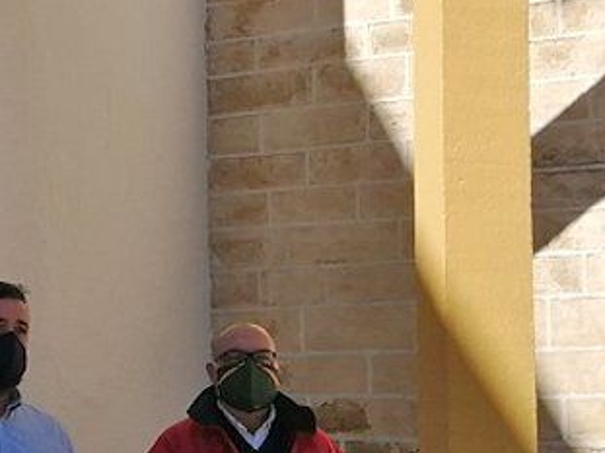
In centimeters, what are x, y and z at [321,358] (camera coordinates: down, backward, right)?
(47, -639, 7)

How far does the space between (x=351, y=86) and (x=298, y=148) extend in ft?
0.98

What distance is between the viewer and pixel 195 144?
653 cm

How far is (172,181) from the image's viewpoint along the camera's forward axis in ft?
20.8

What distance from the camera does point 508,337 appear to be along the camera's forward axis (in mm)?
4397

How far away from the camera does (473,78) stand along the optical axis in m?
4.41

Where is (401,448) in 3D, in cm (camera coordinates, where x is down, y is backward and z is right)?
(77, -624, 34)

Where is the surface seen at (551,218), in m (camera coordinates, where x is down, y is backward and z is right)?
(-0.03, -6.10, 0.84)

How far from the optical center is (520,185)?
4462mm

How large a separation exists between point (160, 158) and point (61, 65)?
81 centimetres

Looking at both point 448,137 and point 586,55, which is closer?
point 448,137

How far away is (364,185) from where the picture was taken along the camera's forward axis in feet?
20.8

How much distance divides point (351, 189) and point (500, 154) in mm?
1968

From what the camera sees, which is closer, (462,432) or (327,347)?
(462,432)

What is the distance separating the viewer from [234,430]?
3693 millimetres

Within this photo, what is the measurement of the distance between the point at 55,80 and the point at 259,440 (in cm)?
210

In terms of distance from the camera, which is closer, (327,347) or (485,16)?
(485,16)

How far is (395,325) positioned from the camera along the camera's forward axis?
20.6 feet

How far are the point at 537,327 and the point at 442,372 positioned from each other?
5.91 ft

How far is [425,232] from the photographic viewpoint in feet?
14.5

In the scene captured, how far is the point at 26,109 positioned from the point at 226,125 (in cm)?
145
